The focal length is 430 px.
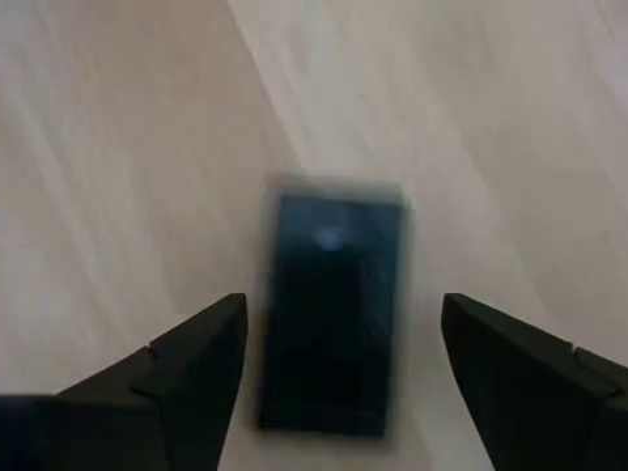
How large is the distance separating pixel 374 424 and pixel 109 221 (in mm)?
93

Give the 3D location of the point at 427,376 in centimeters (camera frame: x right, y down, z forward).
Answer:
(3.1, 3.8, 11.7)

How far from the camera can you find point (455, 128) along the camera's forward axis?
0.13 m

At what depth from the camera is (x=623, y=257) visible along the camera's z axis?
0.400ft

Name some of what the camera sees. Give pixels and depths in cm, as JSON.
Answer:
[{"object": "black block", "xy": [332, 342], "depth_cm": 11.7}]

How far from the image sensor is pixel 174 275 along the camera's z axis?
11.9cm

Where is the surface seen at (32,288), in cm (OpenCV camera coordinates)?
(-8.0, 1.5, 11.8)

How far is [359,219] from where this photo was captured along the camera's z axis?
0.12 meters

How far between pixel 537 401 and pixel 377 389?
5.1 cm

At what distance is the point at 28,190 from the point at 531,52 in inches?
6.09

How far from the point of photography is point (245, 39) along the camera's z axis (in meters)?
0.13

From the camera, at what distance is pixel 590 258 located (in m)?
0.12

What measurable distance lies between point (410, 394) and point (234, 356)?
52 millimetres

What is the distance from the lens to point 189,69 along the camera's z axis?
0.13 metres

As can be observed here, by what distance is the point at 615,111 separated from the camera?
127 mm
